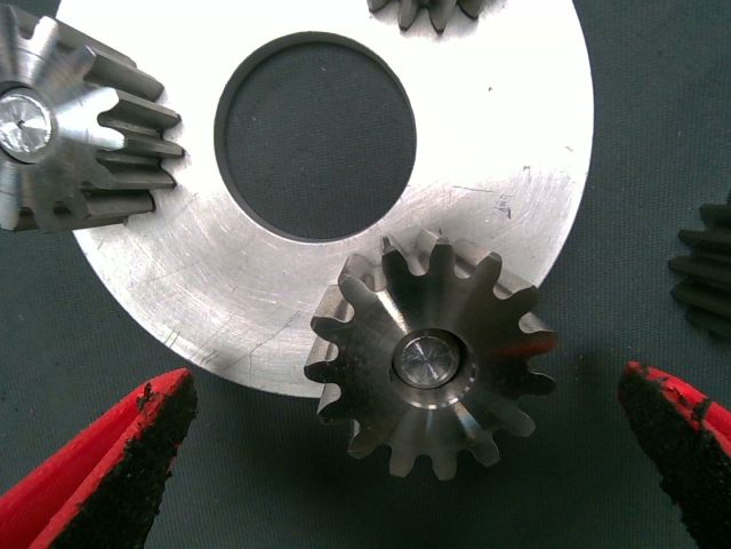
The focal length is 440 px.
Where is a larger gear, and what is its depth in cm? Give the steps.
Location: (430, 361)
Endpoints: (321, 305), (516, 400)
Span in the image = √((516 − 321)² + (400 − 305)²) = 217 px
Actual span ≈ 4.6 cm
Distance = focal length × actual span ÷ span in the image = 440 × 4.6 ÷ 217 = 9.3 cm
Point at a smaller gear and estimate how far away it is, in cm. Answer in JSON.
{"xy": [706, 281], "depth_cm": 11.6}
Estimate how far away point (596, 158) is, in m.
0.119
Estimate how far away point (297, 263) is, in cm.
11.9
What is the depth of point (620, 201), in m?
0.121
